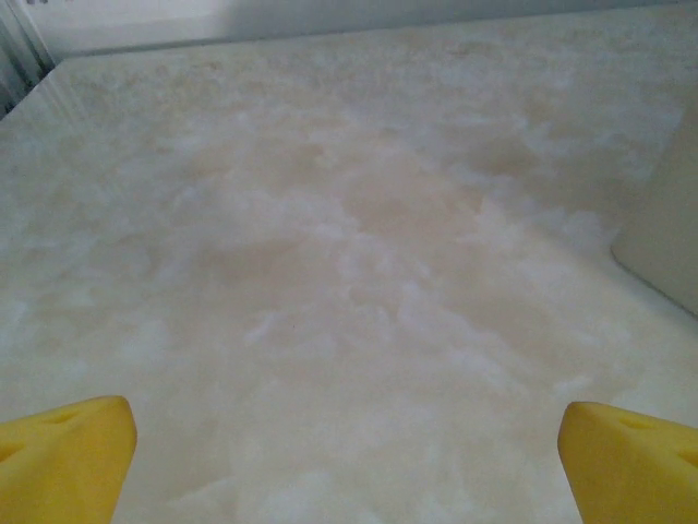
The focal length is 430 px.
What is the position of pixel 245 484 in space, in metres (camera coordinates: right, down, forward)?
(-0.031, 0.070, 0.137)

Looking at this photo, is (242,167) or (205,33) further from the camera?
(205,33)

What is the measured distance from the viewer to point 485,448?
0.138 metres

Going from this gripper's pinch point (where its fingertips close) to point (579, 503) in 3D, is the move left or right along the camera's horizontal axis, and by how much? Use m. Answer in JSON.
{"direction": "right", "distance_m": 0.048}

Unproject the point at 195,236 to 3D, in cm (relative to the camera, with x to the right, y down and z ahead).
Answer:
(-7.4, -1.5, 21.8)

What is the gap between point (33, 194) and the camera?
0.841ft

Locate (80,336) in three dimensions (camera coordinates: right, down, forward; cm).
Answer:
(-11.2, 3.1, 18.3)

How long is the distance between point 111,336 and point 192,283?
40 mm

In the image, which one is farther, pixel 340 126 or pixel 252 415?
pixel 340 126

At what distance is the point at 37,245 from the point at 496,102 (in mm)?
284

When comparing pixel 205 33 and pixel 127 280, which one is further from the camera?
pixel 205 33

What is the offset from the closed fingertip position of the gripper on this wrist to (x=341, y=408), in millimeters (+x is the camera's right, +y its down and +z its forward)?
(-1, 16, 58)

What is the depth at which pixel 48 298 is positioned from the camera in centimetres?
19.9

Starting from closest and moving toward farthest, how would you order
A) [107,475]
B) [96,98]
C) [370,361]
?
[107,475]
[370,361]
[96,98]

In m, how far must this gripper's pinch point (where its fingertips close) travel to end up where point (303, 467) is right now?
0.057

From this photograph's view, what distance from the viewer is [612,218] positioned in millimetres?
200

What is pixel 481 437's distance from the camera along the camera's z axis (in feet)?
0.461

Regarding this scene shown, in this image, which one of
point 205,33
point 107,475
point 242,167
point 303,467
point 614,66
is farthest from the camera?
point 205,33

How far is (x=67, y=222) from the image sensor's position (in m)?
0.236

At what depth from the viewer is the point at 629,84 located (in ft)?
0.914

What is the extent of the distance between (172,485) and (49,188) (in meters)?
0.209

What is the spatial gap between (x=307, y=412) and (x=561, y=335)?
0.100 meters

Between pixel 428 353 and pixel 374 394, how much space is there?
0.026 metres

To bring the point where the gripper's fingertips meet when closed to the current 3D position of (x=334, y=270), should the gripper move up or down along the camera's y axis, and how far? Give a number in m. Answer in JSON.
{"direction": "up", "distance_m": 0.032}

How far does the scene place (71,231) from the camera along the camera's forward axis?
0.754 ft

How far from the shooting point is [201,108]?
1.013 feet

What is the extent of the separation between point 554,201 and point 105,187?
0.251 meters
